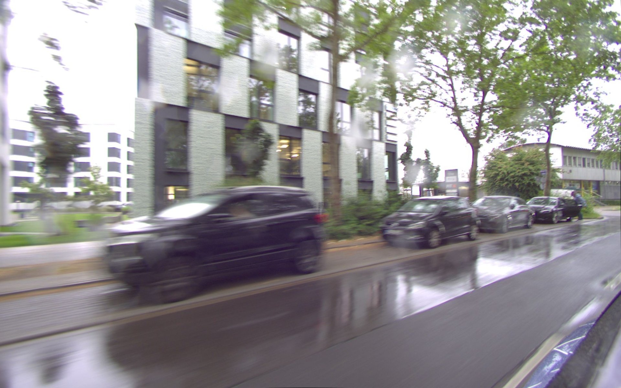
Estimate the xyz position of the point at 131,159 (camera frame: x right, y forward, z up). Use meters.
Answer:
(-8.78, 16.15, 1.50)

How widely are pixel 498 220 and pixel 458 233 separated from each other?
12.9 ft

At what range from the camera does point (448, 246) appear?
923cm

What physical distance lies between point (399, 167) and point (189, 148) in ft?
66.5

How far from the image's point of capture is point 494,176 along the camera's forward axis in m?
45.3

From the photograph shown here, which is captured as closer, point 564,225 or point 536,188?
point 564,225

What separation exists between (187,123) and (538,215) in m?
19.5

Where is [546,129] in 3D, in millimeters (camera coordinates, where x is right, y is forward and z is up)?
(17654, 23574, 4310)

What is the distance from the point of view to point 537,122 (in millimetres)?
21493

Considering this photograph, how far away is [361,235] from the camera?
11253mm

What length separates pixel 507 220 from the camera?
12679mm

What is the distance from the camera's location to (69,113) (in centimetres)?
1227

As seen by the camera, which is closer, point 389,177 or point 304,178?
point 304,178

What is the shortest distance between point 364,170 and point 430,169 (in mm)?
5823

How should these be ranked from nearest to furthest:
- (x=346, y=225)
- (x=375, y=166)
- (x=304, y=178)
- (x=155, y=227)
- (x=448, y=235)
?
1. (x=155, y=227)
2. (x=448, y=235)
3. (x=346, y=225)
4. (x=304, y=178)
5. (x=375, y=166)

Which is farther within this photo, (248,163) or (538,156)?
(538,156)

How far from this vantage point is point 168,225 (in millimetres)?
4545

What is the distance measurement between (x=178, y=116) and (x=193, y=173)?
3.12m

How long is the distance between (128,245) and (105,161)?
249 feet

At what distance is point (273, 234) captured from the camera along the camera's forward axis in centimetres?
552

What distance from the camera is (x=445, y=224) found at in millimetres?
9238

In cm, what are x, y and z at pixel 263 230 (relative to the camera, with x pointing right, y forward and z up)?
(-73, 543, -65)

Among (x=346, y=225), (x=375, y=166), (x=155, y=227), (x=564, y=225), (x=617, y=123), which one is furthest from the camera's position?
(x=617, y=123)
